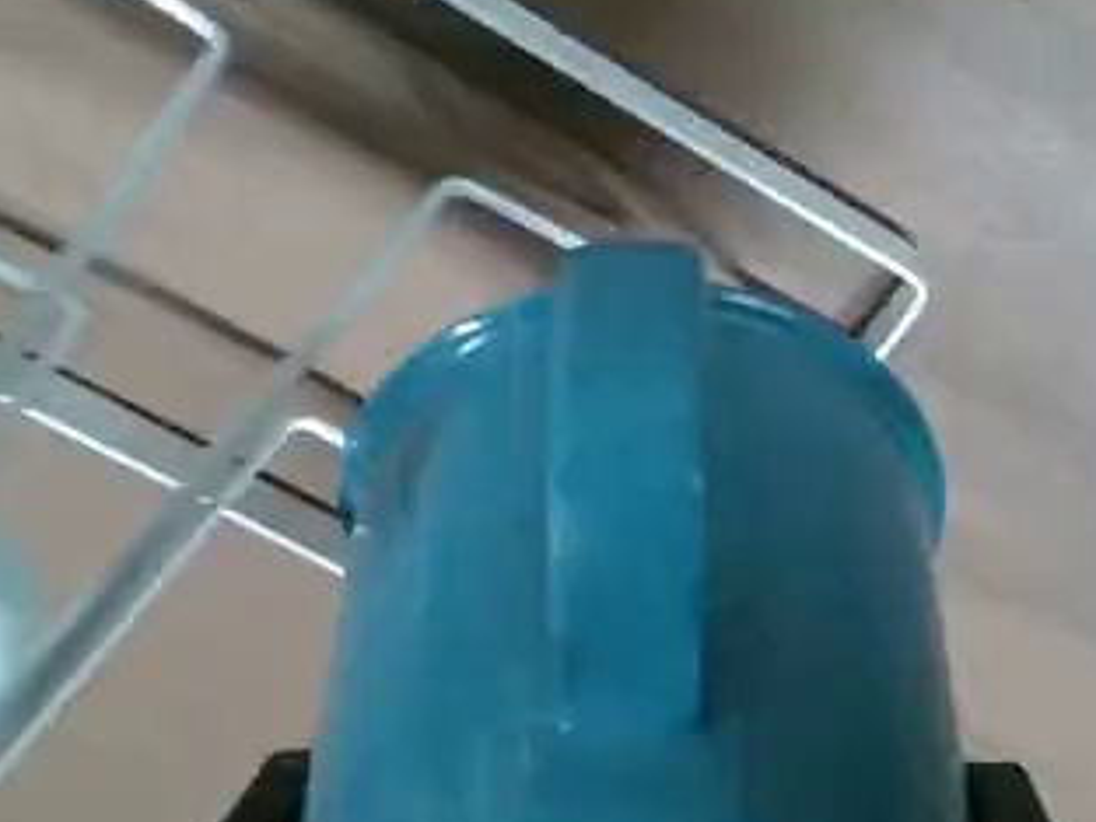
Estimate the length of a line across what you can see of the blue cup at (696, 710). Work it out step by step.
Actual size: about 6.0 cm
Opposite edges: (327, 710), (950, 710)
Apparent size = 950 - 327 = 623 px
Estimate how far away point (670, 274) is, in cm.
13.0
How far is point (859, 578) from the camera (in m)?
0.131
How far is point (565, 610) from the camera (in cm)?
11.4
